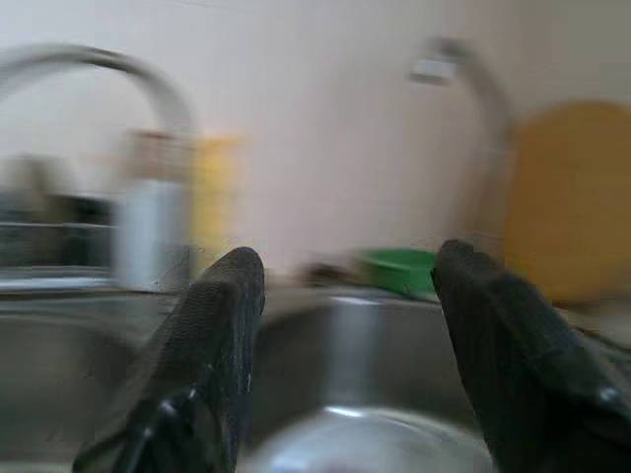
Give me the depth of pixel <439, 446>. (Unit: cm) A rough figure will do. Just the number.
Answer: 43
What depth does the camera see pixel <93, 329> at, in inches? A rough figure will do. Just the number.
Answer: 15
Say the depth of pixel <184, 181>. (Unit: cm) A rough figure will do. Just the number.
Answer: 48
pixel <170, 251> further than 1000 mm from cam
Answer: no
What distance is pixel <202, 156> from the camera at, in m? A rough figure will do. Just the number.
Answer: 0.48
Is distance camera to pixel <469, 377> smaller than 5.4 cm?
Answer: no
